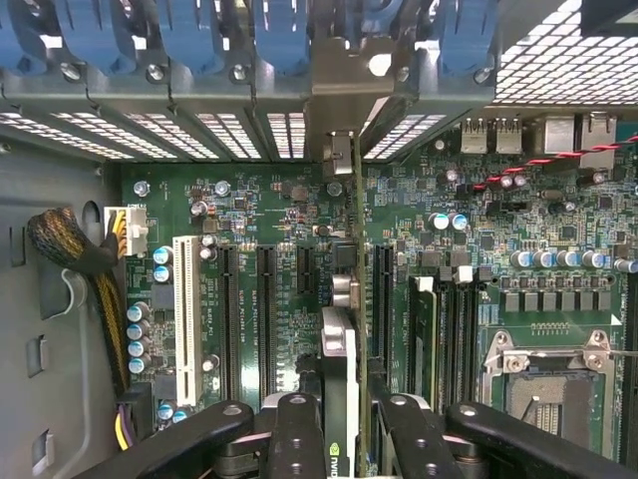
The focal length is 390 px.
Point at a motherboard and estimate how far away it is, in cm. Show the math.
Position in the image: (494, 286)
Edge pixels: (125, 268), (626, 300)
Span in the image = √((626 − 125)² + (300 − 268)²) = 502 px
Real span ≈ 27.5 cm
Depth = focal length × real span / span in the image = 390 × 27.5 / 502 = 21.4 cm
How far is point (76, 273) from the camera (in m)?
0.16
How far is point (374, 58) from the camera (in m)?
0.10
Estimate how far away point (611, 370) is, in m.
0.22
